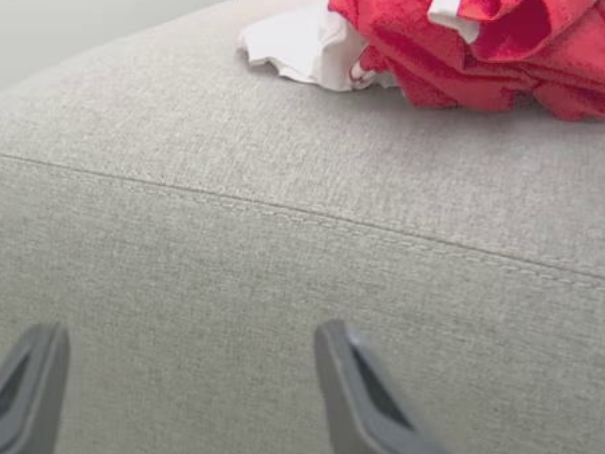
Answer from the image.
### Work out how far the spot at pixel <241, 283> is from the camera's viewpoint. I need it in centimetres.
Roughly 29.5cm.

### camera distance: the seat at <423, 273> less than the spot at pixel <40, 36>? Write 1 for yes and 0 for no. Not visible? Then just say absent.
1

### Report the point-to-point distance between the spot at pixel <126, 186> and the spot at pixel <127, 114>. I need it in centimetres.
About 5.4cm, straight-line.

